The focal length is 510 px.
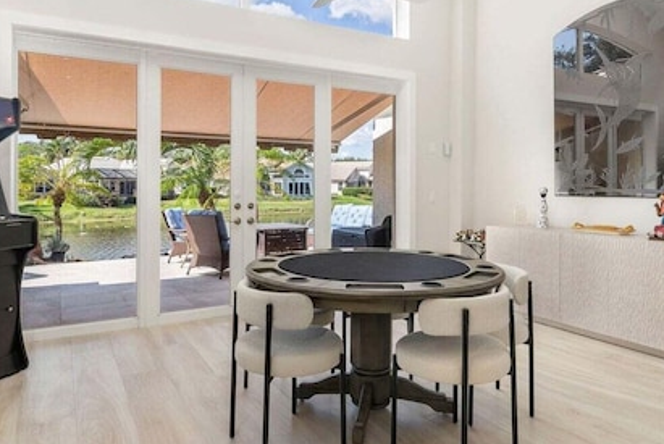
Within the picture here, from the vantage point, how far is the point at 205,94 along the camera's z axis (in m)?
4.75

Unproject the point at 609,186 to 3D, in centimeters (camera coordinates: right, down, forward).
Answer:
(247, -32, 446)

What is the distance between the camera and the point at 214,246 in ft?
16.5

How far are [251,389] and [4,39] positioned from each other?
10.2 feet

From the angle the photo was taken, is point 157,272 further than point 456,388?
Yes

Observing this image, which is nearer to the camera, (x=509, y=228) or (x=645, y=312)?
(x=645, y=312)

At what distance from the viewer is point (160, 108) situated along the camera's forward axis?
451cm

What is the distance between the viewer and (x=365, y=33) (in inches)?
209

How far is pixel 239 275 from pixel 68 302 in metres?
1.45

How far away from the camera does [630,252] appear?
12.7 feet

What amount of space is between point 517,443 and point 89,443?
2.06 meters

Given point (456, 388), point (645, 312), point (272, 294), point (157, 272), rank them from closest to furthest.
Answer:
point (272, 294), point (456, 388), point (645, 312), point (157, 272)

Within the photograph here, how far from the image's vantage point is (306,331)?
9.11 ft

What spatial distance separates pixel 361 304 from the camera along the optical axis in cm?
232

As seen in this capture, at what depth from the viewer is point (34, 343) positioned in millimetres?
4097

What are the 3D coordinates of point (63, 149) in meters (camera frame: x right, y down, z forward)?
(-2.19, -0.60, 4.19)

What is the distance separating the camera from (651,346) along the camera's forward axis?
12.4 feet

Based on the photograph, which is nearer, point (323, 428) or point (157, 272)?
point (323, 428)

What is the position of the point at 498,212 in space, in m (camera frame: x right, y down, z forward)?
(1.85, -0.12, 5.63)

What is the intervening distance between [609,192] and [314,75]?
303cm

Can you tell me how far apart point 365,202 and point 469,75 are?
193 centimetres

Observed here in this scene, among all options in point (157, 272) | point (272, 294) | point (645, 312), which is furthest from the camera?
point (157, 272)

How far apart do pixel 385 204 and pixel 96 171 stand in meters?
2.98
